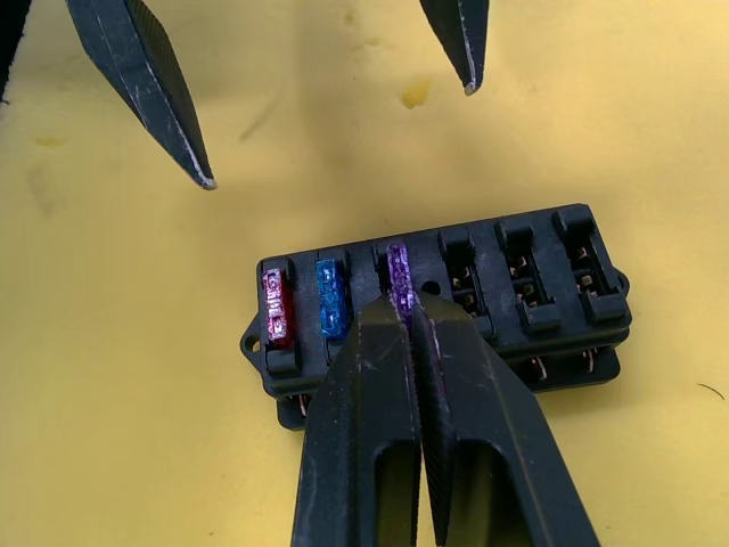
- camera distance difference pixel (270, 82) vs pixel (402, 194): 1.0 inches
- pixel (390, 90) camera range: 6.9 inches
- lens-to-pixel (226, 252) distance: 5.9 inches
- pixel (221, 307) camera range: 5.6 inches
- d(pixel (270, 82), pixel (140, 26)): 3.1 inches
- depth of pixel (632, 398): 4.8 inches
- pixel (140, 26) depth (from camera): 4.1 inches
